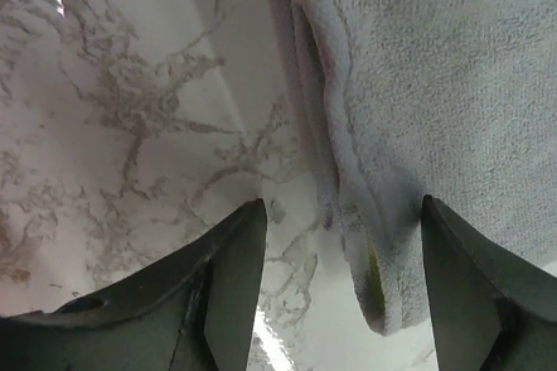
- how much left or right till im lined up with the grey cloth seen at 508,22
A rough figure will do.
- right 4 cm
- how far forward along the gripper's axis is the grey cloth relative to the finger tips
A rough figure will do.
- roughly 3 cm
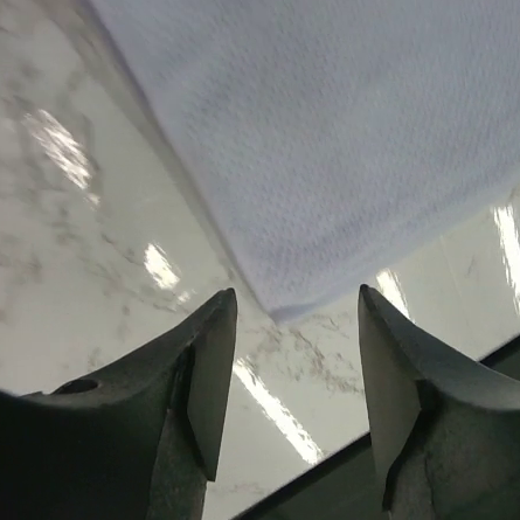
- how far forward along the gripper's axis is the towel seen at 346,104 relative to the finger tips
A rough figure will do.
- roughly 11 cm
